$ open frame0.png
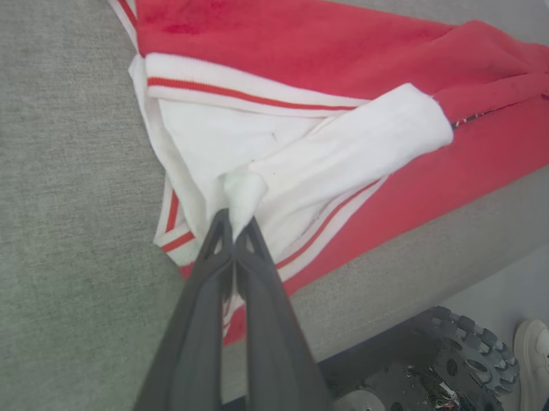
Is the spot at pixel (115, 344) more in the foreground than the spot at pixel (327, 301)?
Yes.
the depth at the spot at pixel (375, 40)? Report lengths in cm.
19 centimeters.
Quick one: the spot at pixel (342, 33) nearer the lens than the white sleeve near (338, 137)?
No.
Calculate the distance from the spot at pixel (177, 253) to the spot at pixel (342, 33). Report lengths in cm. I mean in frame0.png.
16 centimeters.
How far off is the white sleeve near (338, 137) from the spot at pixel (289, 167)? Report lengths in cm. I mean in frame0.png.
3 centimeters.
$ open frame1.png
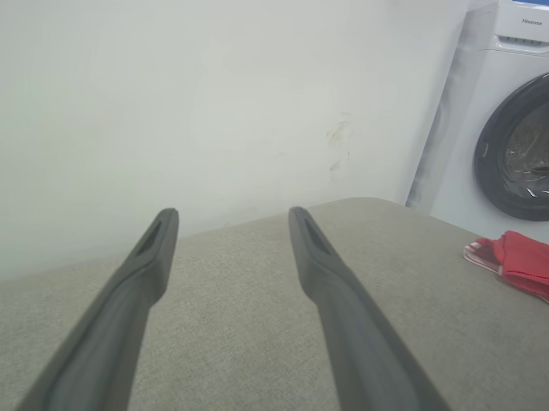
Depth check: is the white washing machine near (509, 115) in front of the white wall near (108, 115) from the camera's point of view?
No.
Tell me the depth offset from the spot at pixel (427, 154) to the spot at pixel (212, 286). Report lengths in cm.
-83 centimeters.
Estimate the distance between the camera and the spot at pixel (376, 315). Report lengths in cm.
7 centimeters.
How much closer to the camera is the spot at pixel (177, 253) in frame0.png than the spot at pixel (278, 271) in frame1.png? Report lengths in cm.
21 centimeters.
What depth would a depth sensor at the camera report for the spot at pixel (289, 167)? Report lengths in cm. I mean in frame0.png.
13 centimeters.
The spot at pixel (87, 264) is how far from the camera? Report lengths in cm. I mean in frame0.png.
11 centimeters.
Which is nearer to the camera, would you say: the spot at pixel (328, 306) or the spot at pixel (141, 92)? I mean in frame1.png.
The spot at pixel (328, 306).
